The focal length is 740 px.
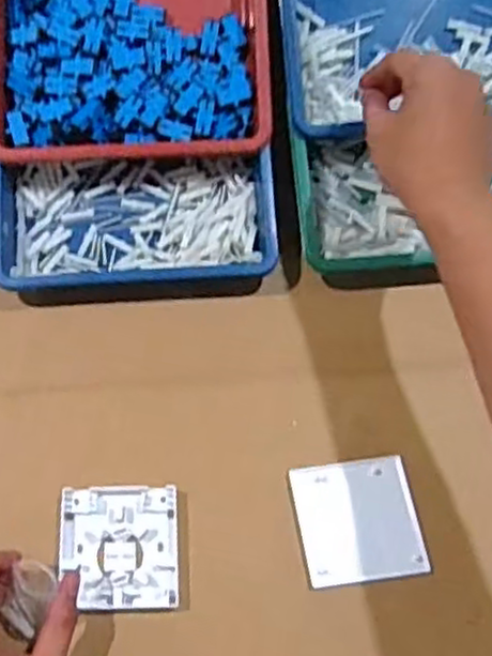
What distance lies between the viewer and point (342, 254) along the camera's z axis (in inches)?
24.45

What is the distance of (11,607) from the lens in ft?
1.670

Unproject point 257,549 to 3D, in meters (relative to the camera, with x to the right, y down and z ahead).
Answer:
(0.007, 0.163, 0.541)

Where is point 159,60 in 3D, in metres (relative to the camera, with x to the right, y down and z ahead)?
(-0.074, -0.227, 0.623)

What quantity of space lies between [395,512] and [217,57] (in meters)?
0.398

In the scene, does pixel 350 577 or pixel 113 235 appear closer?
pixel 350 577

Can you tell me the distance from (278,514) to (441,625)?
5.18 inches

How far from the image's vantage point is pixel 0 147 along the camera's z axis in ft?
1.946

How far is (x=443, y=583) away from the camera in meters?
0.537

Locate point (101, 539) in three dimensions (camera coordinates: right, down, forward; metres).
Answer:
(-0.108, 0.158, 0.535)

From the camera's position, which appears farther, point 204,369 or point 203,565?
point 204,369

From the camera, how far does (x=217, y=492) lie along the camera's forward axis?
0.556m

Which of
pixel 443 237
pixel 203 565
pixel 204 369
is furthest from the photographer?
pixel 204 369

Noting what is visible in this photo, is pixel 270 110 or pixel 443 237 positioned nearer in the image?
pixel 443 237

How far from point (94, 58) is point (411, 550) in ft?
1.522

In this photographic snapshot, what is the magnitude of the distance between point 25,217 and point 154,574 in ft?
1.045

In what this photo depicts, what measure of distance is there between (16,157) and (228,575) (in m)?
0.374

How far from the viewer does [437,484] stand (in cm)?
56.7

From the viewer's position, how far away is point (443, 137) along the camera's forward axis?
502mm

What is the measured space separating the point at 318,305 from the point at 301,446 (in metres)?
0.126

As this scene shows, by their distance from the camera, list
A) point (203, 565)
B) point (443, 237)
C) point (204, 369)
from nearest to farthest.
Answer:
point (443, 237), point (203, 565), point (204, 369)

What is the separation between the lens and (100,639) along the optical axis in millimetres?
511

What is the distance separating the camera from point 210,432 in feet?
1.889
